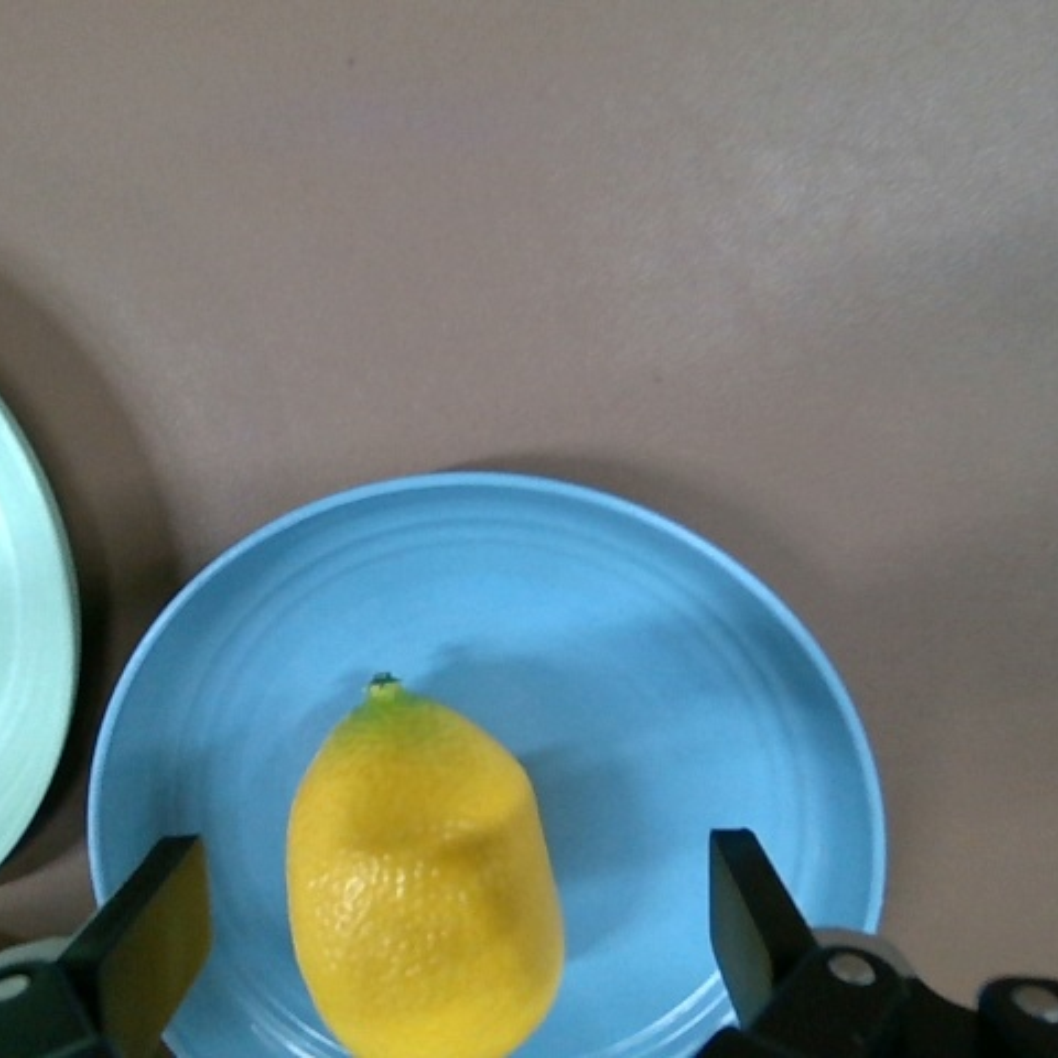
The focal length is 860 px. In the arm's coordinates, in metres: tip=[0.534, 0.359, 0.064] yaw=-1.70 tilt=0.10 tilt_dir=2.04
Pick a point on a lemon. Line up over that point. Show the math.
Lemon: at (419, 887)
Where the gripper would land: (475, 787)
Error right in the image ≈ -0.009 m
Error up in the image ≈ -0.014 m
Image right, in the arm's axes = (cos(yaw), sin(yaw)) = (cos(-1.70), sin(-1.70)) = (-0.129, -0.992)
Image up, in the arm's axes = (-sin(yaw), cos(yaw)) = (0.992, -0.129)
Move = error right × image right + error up × image up = -0.009 × (-0.129, -0.992) + (-0.014) × (0.992, -0.129) = (-0.013, 0.011) m
New position = tip + move = (0.534, 0.359) + (-0.013, 0.011) = (0.521, 0.370) m
Length of the move = √((-0.013)² + 0.011²) = 0.017 m
Already lined up (within 0.02 m)? 0.017 < 0.02, so yes
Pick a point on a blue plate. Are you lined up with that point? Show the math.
Blue plate: at (666, 704)
Where the gripper would land: (475, 787)
Error right in the image ≈ 0.045 m
Error up in the image ≈ 0.007 m
Image right, in the arm's axes = (cos(yaw), sin(yaw)) = (cos(-1.70), sin(-1.70)) = (-0.129, -0.992)
Image up, in the arm's axes = (-sin(yaw), cos(yaw)) = (0.992, -0.129)
Move = error right × image right + error up × image up = 0.045 × (-0.129, -0.992) + 0.007 × (0.992, -0.129) = (0.001, -0.046) m
New position = tip + move = (0.534, 0.359) + (0.001, -0.046) = (0.535, 0.313) m
Length of the move = √(0.001² + (-0.046)²) = 0.046 m
Lined up (within 0.02 m)? 0.046 ≥ 0.02, so no
